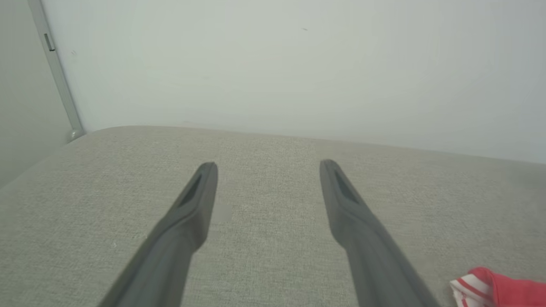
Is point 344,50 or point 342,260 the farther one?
point 344,50

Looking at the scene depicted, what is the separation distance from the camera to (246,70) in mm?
576

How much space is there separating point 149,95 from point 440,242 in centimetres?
64.3

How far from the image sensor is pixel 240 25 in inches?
20.87

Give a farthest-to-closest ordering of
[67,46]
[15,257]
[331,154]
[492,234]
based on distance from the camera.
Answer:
[67,46] → [331,154] → [492,234] → [15,257]

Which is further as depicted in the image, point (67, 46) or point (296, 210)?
point (67, 46)

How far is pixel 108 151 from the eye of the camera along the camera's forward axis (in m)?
0.390

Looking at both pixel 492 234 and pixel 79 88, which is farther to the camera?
pixel 79 88

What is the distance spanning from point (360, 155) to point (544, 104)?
51.6cm

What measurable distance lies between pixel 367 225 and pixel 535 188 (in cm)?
45.1

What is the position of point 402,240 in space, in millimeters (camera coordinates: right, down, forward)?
(129, 87, 256)

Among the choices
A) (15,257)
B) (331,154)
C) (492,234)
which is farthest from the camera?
(331,154)

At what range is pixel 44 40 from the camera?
21.86 inches

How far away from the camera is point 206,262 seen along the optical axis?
0.228 m

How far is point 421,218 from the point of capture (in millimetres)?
283

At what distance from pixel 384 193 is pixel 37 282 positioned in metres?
0.351

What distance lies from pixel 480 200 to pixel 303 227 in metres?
0.239

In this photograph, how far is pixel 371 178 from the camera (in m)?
0.350

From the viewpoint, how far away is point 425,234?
0.864ft

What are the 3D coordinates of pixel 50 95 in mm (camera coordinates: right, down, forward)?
(-511, -134, 594)

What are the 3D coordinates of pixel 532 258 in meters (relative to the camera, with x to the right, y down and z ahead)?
(0.259, 0.105, 0.242)

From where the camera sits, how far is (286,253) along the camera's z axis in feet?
0.783

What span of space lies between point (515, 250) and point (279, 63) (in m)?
0.489
